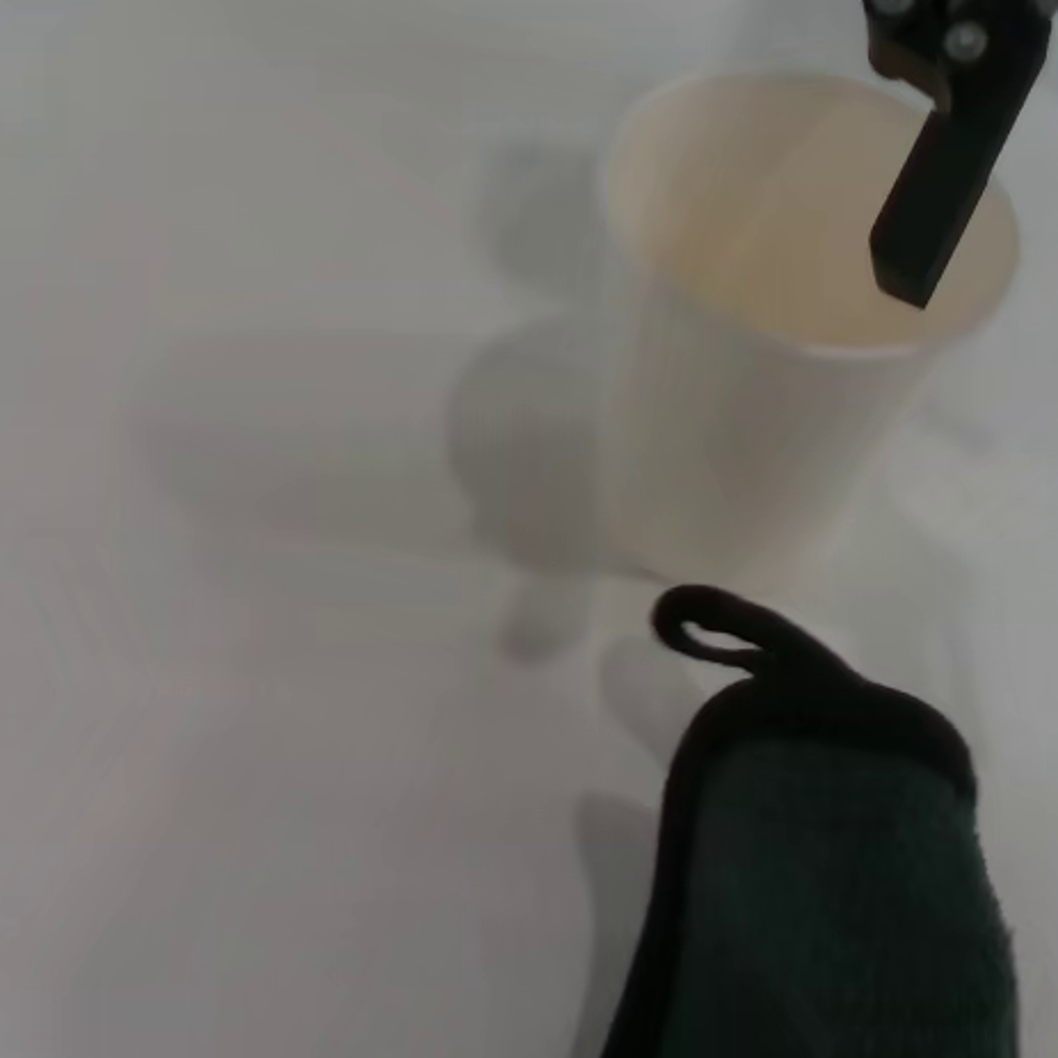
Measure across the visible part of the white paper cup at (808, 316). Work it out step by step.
Physical span ≈ 8.8 cm
Edge pixels: (806, 73), (810, 551)
Span in pixels = √((810 - 806)² + (551 - 73)²) = 478 px
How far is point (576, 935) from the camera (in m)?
0.230
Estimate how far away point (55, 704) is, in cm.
24.1
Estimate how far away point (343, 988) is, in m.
0.220
